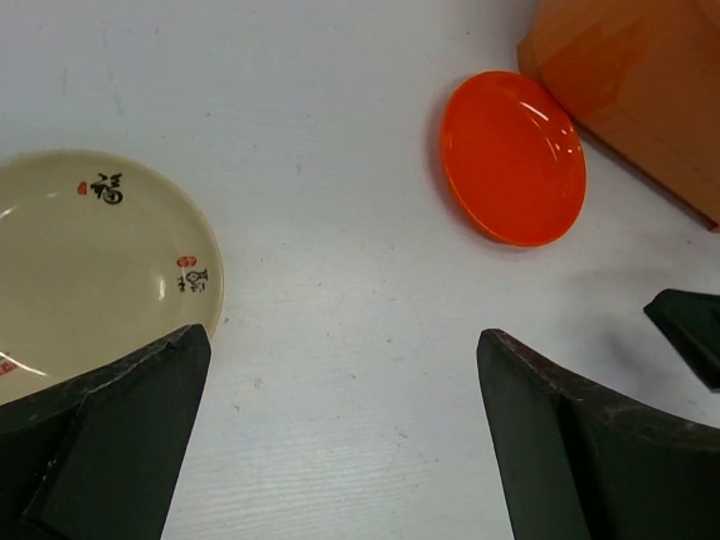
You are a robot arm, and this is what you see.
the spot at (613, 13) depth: 0.351 metres
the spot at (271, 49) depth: 0.355 metres
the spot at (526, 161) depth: 0.424 metres
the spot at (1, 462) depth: 0.066 metres
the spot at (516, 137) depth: 0.423 metres
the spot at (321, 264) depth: 0.344 metres
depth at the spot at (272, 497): 0.305 metres
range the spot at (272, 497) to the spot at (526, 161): 0.329 metres
